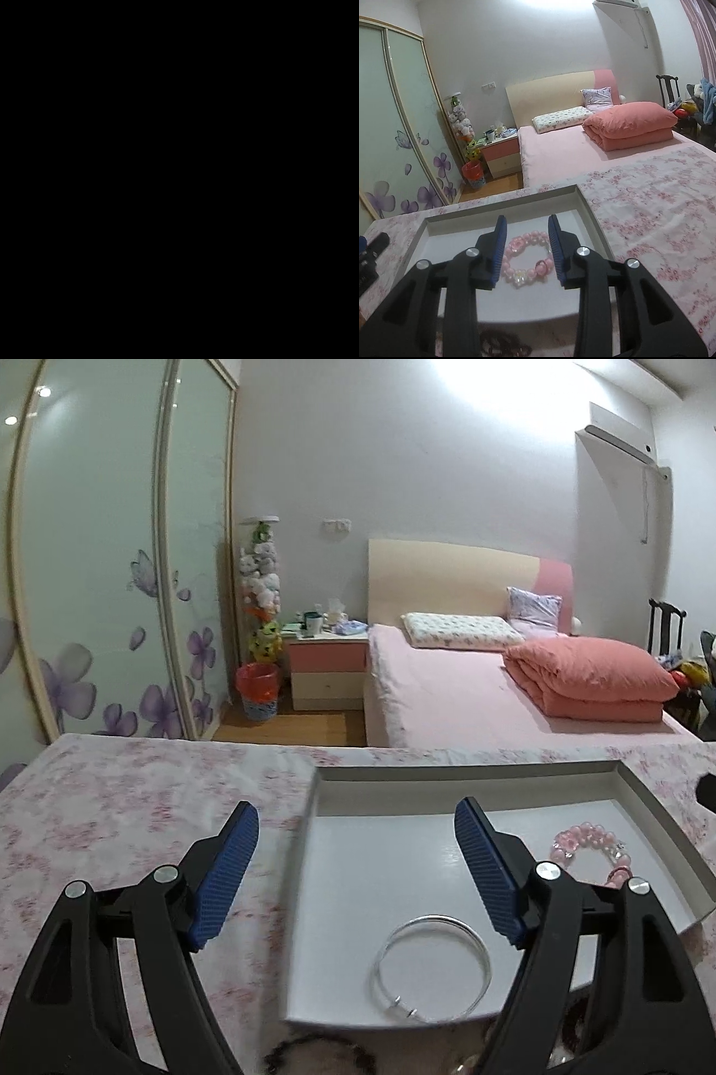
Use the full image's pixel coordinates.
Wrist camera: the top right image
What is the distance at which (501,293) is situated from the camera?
180 millimetres

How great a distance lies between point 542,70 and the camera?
1.854 meters

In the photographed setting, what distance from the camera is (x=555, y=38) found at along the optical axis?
5.389ft

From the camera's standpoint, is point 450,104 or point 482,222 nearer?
point 482,222

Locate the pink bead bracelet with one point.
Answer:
(527, 259)

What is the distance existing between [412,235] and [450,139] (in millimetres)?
2018

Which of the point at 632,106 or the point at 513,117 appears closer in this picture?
the point at 632,106

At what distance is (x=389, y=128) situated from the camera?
92.7 centimetres

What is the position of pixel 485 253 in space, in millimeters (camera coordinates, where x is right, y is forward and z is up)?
(-27, 80, -40)

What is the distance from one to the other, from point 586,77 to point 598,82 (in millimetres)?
185

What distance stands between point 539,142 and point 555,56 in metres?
1.302

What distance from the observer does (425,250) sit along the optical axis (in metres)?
0.267

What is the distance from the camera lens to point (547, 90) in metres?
1.927

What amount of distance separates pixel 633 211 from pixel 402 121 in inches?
67.86

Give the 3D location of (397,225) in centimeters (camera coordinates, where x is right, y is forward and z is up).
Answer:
(-42.5, 36.7, -14.3)

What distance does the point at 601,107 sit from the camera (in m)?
1.819

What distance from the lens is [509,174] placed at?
2109 millimetres

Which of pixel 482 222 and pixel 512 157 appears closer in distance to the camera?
pixel 482 222
